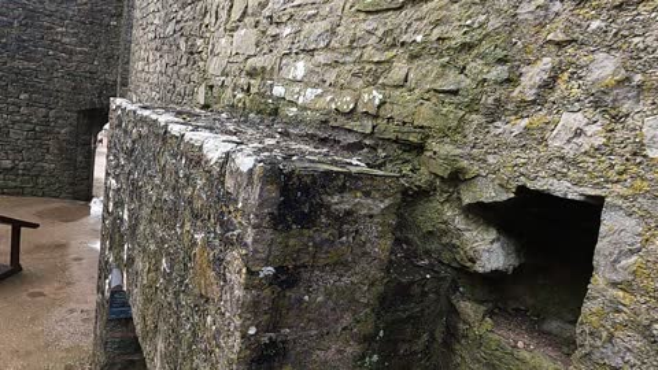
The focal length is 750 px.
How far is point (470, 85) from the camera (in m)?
2.960
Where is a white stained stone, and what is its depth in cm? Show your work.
Position in the image: (617, 244)
Opposite edges: (614, 281), (618, 206)
Apparent size = sqrt((618 - 614)**2 + (281 - 206)**2) = 75 px
Physical size ~ 24.3 cm
Distance from the camera = focal length * physical size / apparent size = 750 * 24.3 / 75 = 243.0 cm
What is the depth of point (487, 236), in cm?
293.1
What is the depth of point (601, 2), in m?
2.508
